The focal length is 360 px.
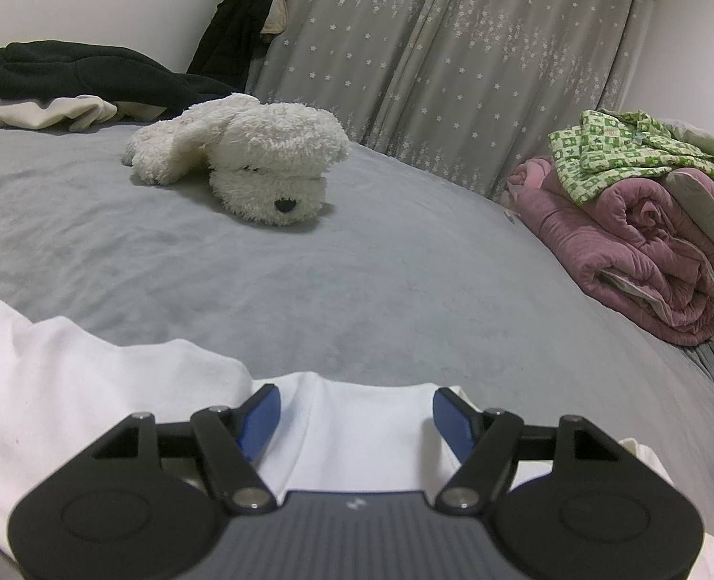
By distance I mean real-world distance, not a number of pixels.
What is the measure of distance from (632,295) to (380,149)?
1741mm

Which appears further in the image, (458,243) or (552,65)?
(552,65)

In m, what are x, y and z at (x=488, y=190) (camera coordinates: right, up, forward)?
(0.808, 0.621, 2.030)

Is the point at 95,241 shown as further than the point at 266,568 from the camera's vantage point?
Yes

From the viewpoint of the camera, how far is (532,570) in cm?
3.6

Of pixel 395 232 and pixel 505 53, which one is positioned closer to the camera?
pixel 395 232

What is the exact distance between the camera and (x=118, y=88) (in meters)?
0.477

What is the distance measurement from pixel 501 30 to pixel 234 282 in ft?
7.495

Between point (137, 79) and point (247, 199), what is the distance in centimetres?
51.0

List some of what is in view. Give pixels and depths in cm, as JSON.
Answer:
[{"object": "rolled pink quilt", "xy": [645, 255], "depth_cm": 56.8}, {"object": "white plush dog", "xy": [245, 157], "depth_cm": 29.2}]

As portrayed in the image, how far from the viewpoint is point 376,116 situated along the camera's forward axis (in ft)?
6.524

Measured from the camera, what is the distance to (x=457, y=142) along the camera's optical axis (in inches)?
77.71

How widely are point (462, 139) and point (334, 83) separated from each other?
85.4 centimetres

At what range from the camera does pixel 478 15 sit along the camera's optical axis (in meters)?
1.573

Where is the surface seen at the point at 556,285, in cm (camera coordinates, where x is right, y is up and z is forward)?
(33.4, 1.1, 53.1)

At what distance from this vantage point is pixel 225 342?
173mm

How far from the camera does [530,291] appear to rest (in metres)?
0.438

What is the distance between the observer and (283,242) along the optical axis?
0.979ft
